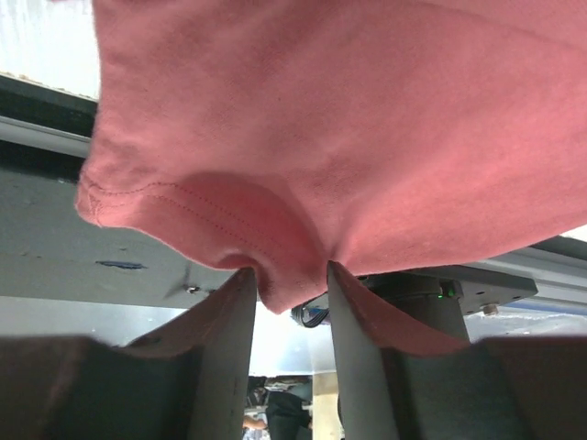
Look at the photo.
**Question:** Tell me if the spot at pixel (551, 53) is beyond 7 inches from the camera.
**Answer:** no

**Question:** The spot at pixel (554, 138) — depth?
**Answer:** roughly 4.5 inches

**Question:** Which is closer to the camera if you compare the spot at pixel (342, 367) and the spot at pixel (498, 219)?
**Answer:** the spot at pixel (342, 367)

